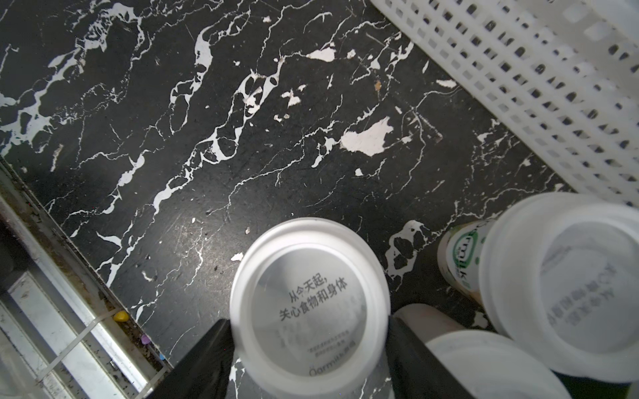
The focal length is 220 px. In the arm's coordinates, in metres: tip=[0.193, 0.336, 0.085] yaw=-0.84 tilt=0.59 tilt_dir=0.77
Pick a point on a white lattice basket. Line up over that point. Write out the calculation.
White lattice basket: at (546, 64)
Where the gripper would land: (313, 287)
Offset right in the image ≈ 0.114 m
Offset up in the image ≈ 0.115 m
Image right, in the arm's axes = (cos(yaw), sin(yaw)) = (cos(-0.84), sin(-0.84)) = (0.667, -0.745)
Image up, in the arm's axes = (-sin(yaw), cos(yaw)) = (0.745, 0.667)
Move = offset right × image right + offset up × image up = 0.114 × (0.667, -0.745) + 0.115 × (0.745, 0.667) = (0.162, -0.008) m
New position = tip + move = (0.193, 0.336) + (0.162, -0.008) = (0.355, 0.328) m
Length of the move = √(0.162² + (-0.008)²) = 0.162 m
Already lined up (within 0.02 m)? 0.162 ≥ 0.02, so no
